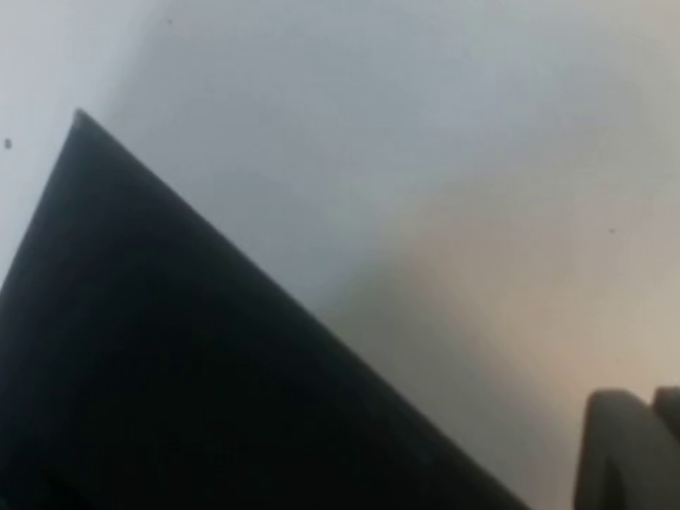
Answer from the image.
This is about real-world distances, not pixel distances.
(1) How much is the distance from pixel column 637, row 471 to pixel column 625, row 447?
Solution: 0.6cm
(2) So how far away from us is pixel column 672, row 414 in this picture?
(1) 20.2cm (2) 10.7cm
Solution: (2)
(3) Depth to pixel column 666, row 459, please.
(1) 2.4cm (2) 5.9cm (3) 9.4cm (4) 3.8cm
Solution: (3)
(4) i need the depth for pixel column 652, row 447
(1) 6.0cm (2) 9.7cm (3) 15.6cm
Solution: (2)
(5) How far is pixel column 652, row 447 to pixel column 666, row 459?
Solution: 0.3cm
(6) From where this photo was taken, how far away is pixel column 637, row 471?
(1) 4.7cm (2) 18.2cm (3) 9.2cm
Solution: (3)
